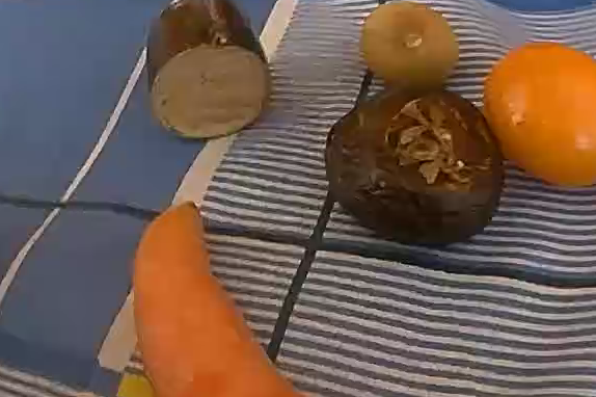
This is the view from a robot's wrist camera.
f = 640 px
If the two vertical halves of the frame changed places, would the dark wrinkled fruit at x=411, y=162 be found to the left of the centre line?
yes
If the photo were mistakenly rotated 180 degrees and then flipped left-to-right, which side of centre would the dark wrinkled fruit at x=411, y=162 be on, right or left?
right
